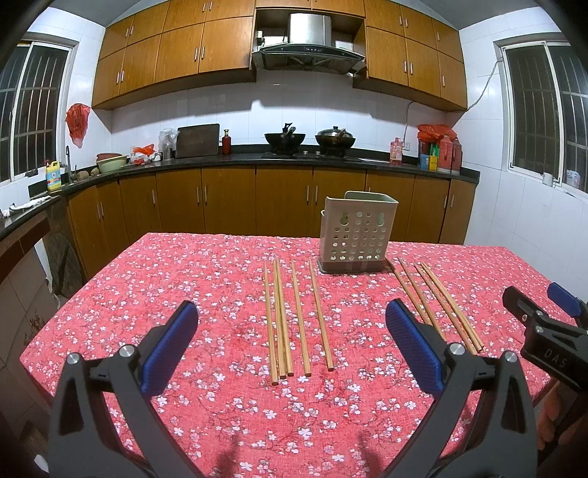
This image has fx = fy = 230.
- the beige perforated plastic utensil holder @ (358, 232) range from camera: 386mm.
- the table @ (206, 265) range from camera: 421mm.
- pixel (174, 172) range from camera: 1369mm.
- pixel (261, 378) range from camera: 207mm.
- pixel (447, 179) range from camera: 1495mm.
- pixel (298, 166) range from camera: 1422mm.
